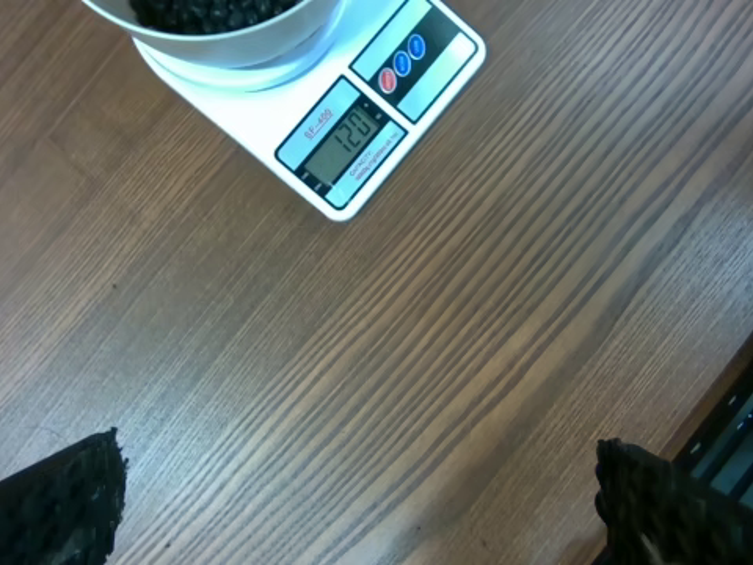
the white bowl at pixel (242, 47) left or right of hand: left
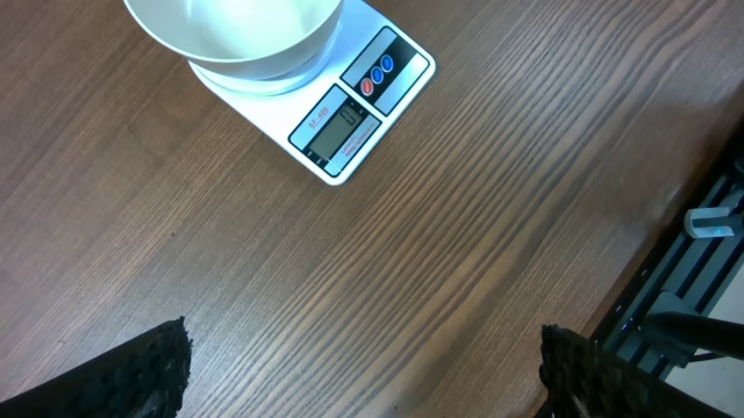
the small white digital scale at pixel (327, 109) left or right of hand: left
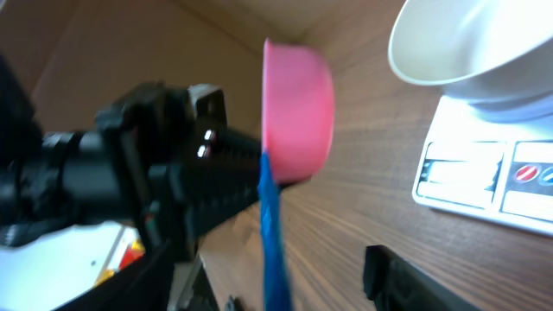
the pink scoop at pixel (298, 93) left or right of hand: right
